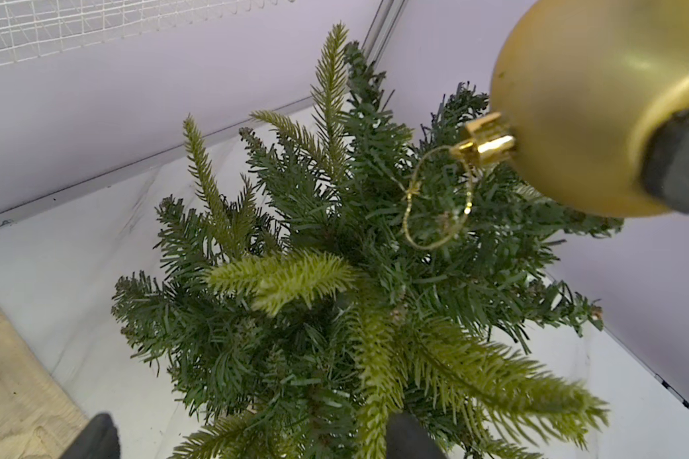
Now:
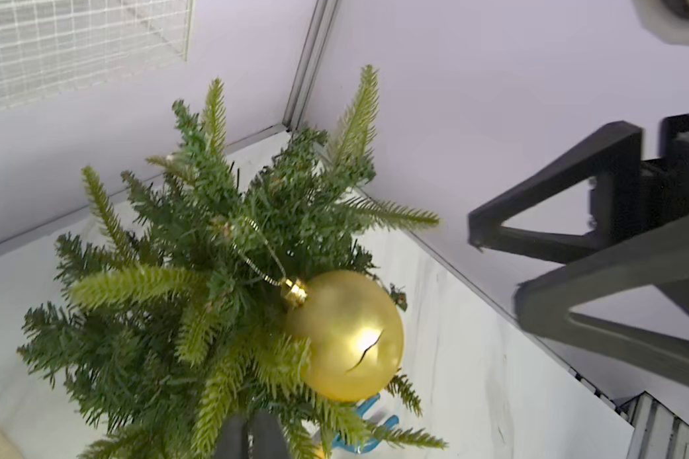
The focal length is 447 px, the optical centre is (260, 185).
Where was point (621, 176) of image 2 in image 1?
moved
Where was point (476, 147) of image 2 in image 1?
hidden
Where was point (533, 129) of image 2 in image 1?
hidden
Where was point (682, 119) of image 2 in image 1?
moved
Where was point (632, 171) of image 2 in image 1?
moved
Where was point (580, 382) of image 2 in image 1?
[668, 390]
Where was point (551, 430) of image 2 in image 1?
[637, 441]
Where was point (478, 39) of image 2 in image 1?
hidden
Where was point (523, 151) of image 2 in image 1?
hidden
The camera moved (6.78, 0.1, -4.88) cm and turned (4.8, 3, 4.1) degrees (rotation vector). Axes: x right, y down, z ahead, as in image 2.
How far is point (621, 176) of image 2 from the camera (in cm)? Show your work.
Match in image 1: it moved, so can't triangulate
Depth ~ 20.0 cm
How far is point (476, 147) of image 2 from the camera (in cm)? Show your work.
Match in image 1: hidden, so can't triangulate
Depth ~ 71.8 cm
